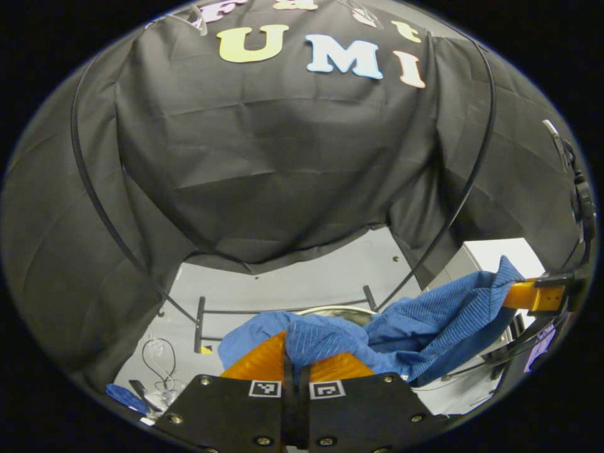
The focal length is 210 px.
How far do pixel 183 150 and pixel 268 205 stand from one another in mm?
517

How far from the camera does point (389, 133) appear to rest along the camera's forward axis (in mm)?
804

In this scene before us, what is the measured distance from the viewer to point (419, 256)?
3.859ft

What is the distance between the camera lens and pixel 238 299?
40.16 inches

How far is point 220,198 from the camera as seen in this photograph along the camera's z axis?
0.909 meters

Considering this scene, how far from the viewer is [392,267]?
115.5 centimetres

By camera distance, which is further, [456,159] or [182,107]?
[456,159]

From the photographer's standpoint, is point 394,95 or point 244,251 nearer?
point 394,95

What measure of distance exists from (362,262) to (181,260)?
1202 millimetres

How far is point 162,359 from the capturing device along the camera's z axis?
0.643 m

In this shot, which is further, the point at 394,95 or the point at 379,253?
the point at 379,253

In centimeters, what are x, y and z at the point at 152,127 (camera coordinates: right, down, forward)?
(-65.6, -50.5, 59.7)

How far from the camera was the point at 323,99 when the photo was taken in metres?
0.668

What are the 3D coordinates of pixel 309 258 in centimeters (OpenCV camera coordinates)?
(4.9, 22.6, 121.7)

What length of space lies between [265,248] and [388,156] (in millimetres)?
893

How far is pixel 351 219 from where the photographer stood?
1.161m

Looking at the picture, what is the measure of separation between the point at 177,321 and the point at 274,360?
3.769 ft

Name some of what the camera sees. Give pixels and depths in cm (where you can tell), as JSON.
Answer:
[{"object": "blue ribbed fabric garment", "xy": [397, 330]}, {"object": "light grey floor", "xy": [303, 277], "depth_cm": 112.9}]
